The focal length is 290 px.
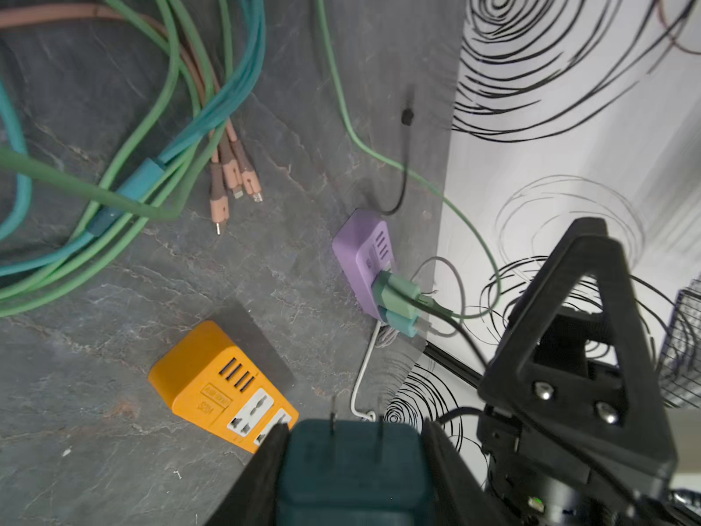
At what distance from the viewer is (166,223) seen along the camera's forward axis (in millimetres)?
160

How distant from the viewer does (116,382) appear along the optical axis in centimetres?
17.3

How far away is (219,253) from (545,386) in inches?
7.57

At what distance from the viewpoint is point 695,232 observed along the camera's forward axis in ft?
1.112

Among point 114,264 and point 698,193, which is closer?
point 114,264

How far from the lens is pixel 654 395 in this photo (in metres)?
0.107

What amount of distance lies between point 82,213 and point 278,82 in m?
0.120

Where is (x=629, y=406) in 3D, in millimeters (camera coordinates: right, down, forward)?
(108, 52, 110)

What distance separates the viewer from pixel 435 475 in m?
0.073

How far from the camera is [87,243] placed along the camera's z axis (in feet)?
0.442

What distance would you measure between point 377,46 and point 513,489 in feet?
0.969

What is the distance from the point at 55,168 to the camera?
110 mm

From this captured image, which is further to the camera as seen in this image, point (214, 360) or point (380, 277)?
point (380, 277)

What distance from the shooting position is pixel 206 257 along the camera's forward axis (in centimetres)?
18.7

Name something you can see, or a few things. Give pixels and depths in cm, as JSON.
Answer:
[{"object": "teal two-pronged plug", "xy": [352, 465], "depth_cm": 7.4}, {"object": "purple block", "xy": [363, 259], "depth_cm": 28.3}, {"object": "strip", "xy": [220, 387], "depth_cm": 20.0}]

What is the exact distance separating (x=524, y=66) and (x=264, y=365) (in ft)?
1.409

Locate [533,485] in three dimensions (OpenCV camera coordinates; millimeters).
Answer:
(99, 113, 155)

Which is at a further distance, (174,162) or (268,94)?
(268,94)
